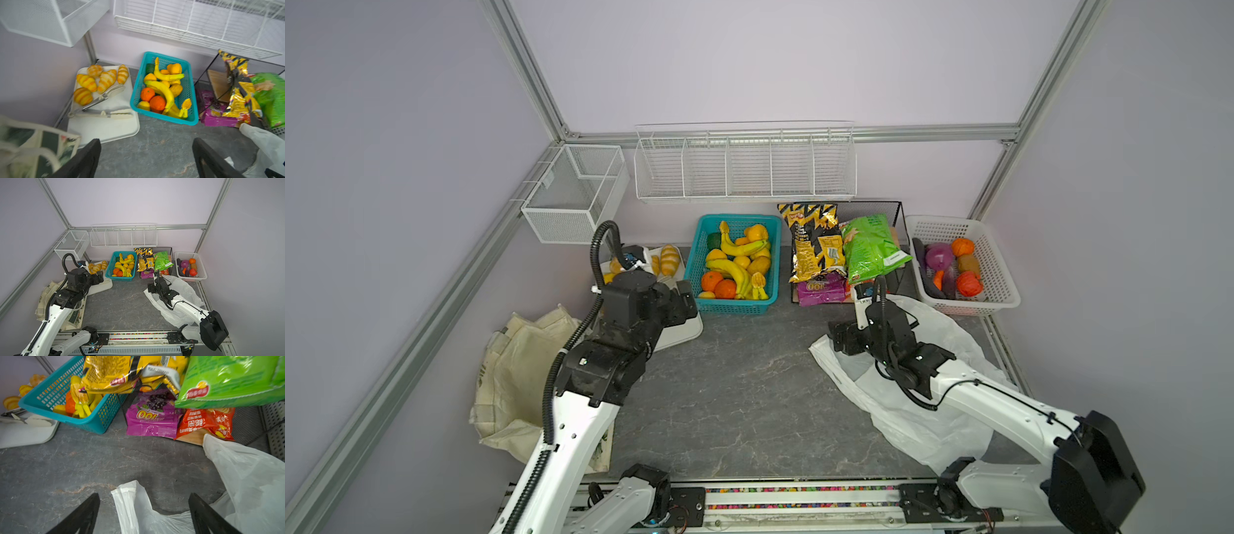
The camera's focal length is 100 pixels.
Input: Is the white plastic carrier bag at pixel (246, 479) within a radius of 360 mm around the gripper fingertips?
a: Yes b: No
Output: a
